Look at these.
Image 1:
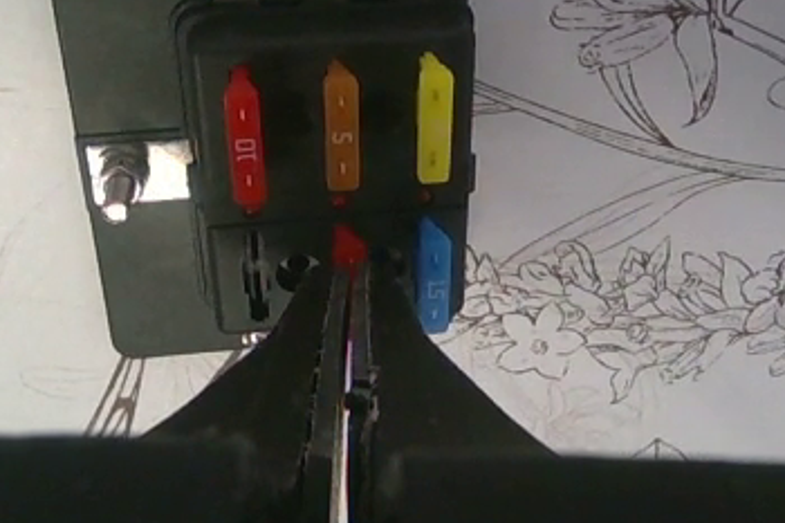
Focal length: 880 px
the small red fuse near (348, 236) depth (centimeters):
15.2
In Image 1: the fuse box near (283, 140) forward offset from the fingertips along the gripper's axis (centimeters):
1.6
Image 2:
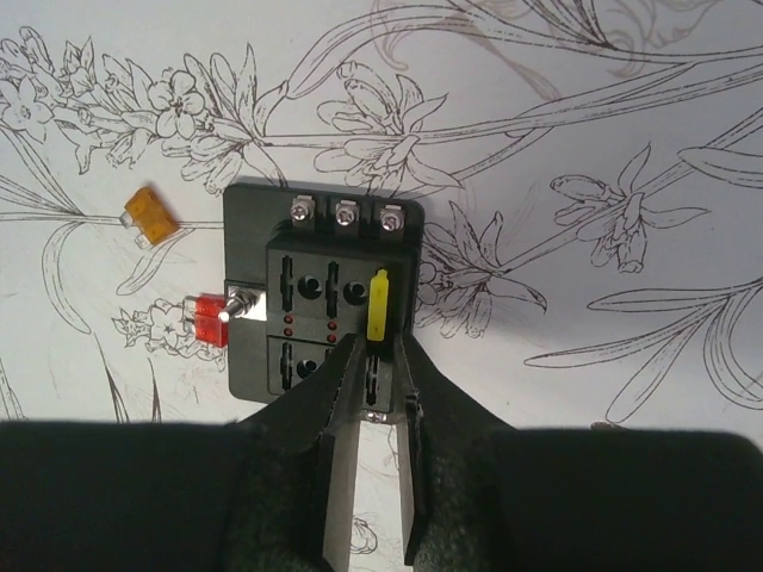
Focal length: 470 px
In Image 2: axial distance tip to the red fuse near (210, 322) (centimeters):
2.5
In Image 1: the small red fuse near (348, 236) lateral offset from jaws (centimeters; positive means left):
-0.4
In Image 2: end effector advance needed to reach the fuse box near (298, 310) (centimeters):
1.4
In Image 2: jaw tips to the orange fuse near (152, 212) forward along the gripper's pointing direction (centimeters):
5.0
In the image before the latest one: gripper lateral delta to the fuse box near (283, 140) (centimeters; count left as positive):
0.6
